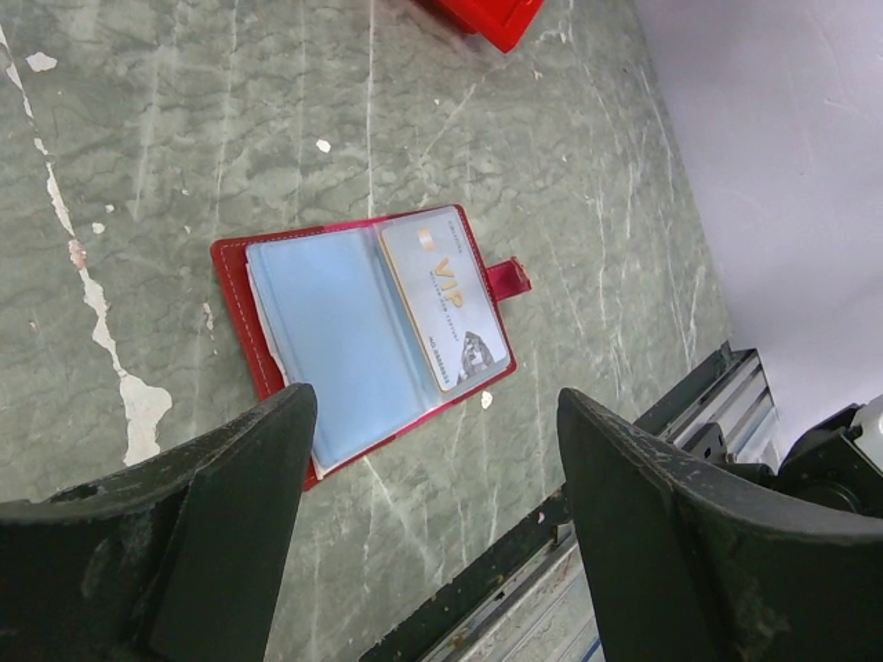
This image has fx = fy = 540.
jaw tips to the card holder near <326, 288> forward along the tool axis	84 mm
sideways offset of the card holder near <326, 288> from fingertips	left 52 mm
